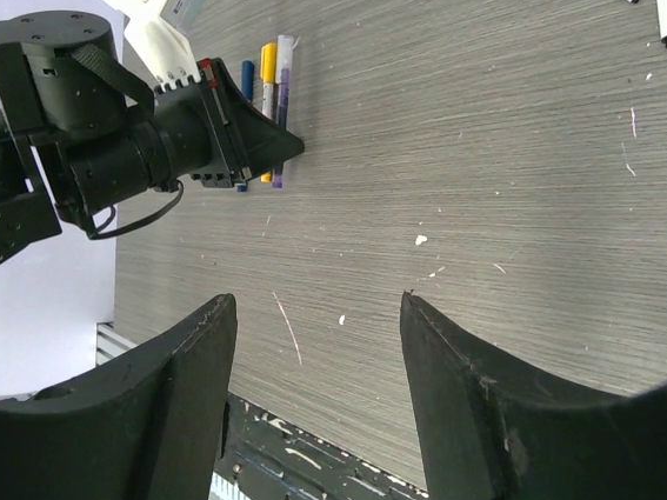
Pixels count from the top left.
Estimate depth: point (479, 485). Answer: Approximately 7.5 cm.
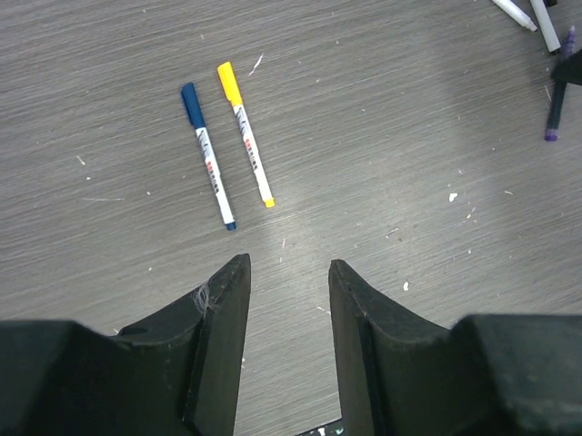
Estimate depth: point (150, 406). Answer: Approximately 5.4 cm.
